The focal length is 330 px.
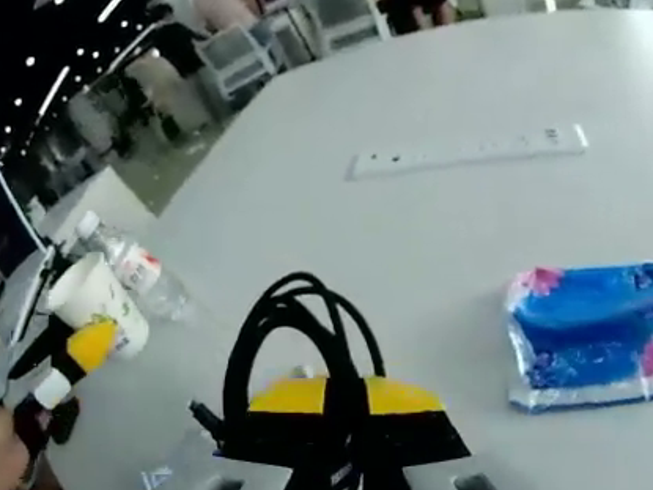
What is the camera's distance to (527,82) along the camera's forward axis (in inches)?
15.42

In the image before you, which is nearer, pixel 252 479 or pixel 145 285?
pixel 252 479

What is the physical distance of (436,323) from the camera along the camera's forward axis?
245 millimetres

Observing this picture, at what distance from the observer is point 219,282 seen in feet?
1.332

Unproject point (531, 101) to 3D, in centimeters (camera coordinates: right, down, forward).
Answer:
(27.5, -19.3, 36.0)

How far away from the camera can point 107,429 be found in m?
0.322

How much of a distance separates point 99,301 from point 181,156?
3.988 m

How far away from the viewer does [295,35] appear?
305.0 centimetres

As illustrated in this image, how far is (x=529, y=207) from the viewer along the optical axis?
0.268 metres

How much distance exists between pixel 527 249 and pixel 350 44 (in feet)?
7.420

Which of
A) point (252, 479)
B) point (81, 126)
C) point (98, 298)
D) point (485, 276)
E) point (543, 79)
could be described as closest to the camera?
point (252, 479)

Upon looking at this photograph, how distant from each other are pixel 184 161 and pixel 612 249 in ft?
12.855

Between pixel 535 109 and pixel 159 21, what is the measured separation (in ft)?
11.777

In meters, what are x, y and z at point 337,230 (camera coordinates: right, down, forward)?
(0.012, -0.016, 0.368)

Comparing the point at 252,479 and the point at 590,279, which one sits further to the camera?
the point at 590,279

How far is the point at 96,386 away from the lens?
388mm

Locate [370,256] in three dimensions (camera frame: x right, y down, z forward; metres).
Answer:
(0.043, 0.011, 0.322)

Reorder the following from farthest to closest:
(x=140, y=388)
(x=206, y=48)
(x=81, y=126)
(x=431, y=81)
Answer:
(x=81, y=126)
(x=206, y=48)
(x=431, y=81)
(x=140, y=388)

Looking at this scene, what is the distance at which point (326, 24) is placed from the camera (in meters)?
1.957

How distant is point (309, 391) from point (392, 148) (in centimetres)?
37.9

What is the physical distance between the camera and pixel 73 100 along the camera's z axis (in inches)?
143.26

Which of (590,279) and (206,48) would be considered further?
(206,48)

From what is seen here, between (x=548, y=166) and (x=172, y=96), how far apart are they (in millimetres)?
4978
